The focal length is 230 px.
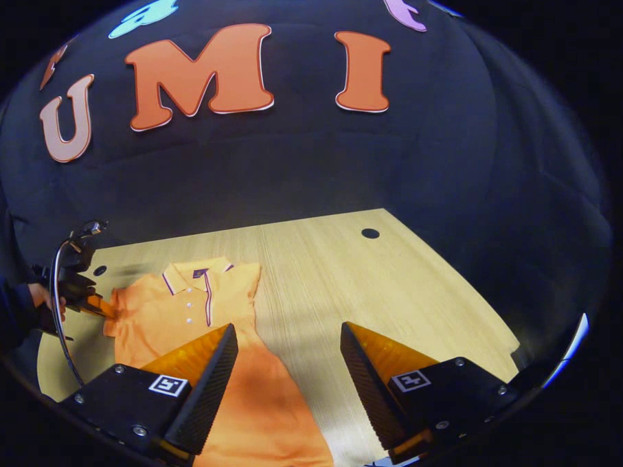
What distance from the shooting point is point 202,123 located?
1.318 feet

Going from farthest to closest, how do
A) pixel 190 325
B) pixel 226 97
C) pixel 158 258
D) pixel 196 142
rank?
pixel 158 258
pixel 196 142
pixel 226 97
pixel 190 325

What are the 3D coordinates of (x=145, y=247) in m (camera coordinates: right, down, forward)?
(-0.515, 0.049, 0.543)

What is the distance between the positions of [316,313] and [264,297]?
0.108 meters

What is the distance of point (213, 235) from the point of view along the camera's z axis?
2.007 ft

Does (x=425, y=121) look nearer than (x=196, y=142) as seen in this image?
No

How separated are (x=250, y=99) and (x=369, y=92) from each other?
29.7cm

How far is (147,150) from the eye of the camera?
0.394 metres

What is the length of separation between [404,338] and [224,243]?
0.515 metres

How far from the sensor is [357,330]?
130mm

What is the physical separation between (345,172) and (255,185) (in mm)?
260

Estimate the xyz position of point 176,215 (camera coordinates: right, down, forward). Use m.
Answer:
(-0.391, -0.060, 0.555)

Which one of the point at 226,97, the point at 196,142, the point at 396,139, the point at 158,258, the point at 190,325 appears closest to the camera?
the point at 190,325

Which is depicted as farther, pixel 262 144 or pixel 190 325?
pixel 262 144

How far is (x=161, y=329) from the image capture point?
29.7cm

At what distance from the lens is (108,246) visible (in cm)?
52.2

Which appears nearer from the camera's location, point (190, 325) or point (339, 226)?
point (190, 325)

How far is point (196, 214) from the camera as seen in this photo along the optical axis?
574 millimetres

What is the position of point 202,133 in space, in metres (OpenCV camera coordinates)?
(-0.245, -0.269, 0.420)

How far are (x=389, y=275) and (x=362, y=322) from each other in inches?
6.15

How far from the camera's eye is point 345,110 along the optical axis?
0.468 metres

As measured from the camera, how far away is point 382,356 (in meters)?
0.096

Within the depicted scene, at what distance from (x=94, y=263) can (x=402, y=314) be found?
2.862 ft
